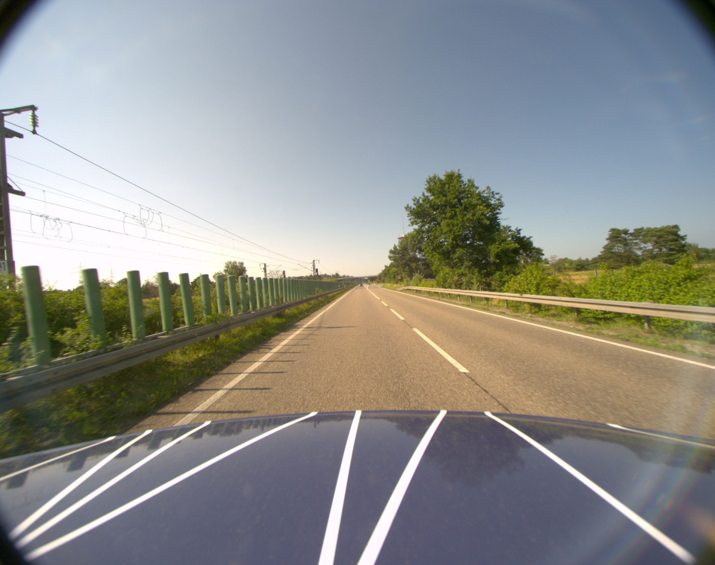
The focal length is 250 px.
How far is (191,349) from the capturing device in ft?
17.0

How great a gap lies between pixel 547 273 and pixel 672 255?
284 feet

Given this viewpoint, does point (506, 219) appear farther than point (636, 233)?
No

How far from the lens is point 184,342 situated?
497 centimetres

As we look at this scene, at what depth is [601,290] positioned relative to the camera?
8913mm

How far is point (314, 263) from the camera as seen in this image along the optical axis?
2715 inches

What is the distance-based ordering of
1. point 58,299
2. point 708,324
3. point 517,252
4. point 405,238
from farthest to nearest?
point 405,238 > point 517,252 > point 58,299 > point 708,324

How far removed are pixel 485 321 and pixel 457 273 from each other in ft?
48.7

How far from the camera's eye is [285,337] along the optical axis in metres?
7.99

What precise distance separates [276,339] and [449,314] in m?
8.01

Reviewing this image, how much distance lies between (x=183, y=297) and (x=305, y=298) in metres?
11.7

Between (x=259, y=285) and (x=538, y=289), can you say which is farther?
(x=538, y=289)

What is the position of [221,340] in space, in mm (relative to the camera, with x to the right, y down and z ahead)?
(-3874, 1559, 7088)

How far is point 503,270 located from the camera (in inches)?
782

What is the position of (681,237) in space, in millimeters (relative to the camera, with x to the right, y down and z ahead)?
(83473, -12427, 64940)

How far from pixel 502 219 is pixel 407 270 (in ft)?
82.3

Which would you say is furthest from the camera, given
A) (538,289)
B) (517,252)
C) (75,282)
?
(517,252)

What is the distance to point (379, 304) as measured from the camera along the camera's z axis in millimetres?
18381

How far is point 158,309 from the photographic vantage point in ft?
16.3

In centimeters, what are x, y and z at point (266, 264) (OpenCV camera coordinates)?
(-2517, -581, 6860)

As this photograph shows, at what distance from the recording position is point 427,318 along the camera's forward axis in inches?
425

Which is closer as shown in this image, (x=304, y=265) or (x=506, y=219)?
(x=506, y=219)

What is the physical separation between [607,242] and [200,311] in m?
105
